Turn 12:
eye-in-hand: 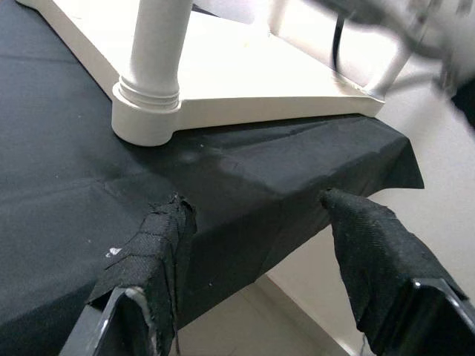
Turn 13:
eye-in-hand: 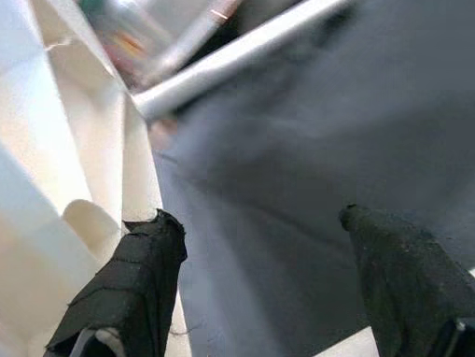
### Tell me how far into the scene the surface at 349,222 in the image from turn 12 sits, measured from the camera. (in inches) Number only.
3.4

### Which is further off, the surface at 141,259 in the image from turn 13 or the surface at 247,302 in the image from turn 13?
surface at 247,302 in the image from turn 13

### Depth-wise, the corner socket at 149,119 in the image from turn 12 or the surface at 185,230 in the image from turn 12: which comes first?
surface at 185,230 in the image from turn 12

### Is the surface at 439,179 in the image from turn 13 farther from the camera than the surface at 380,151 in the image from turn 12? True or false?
False.

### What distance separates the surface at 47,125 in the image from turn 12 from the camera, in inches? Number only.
8.8

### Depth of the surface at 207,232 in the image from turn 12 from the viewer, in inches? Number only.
7.9

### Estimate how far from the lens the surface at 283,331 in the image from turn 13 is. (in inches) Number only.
9.7

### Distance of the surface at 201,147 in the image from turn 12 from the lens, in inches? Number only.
10.8

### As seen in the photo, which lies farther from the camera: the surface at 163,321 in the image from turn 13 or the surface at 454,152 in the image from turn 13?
surface at 454,152 in the image from turn 13

